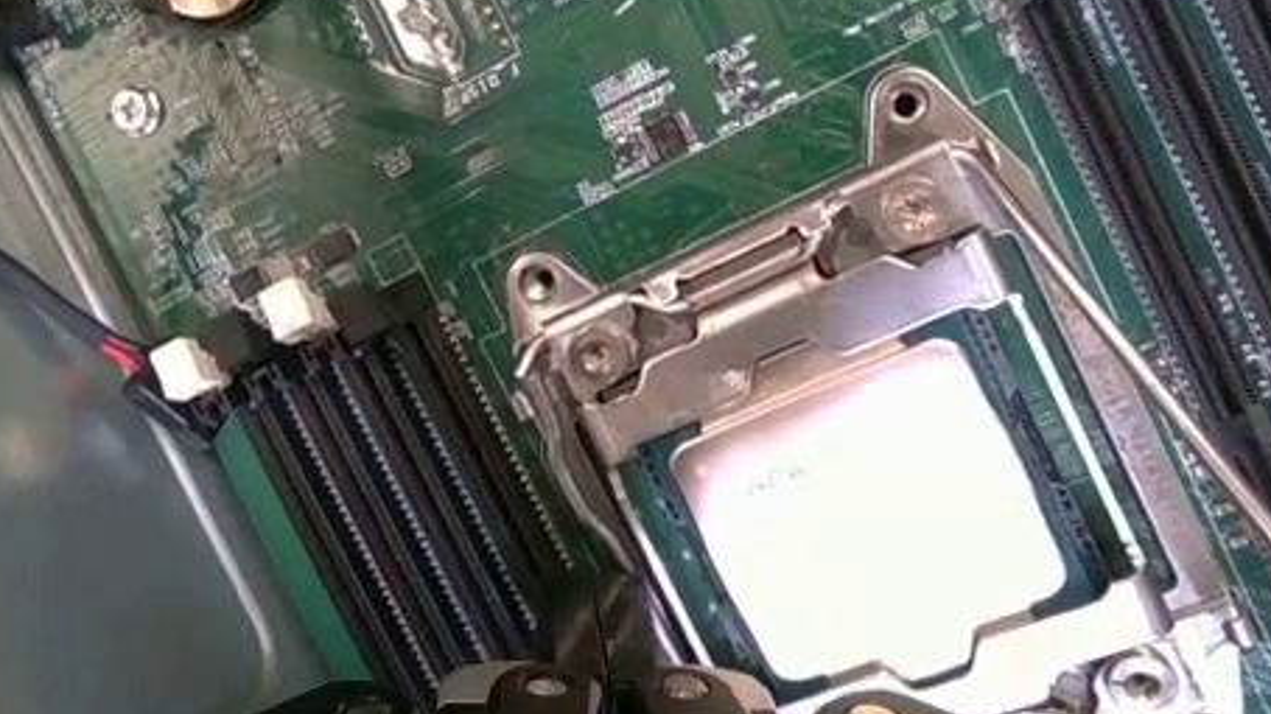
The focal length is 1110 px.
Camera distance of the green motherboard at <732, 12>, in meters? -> 0.148
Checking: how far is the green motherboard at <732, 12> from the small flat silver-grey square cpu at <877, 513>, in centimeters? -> 7.0
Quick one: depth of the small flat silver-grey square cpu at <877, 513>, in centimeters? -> 14.8
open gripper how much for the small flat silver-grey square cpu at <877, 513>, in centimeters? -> 4.3
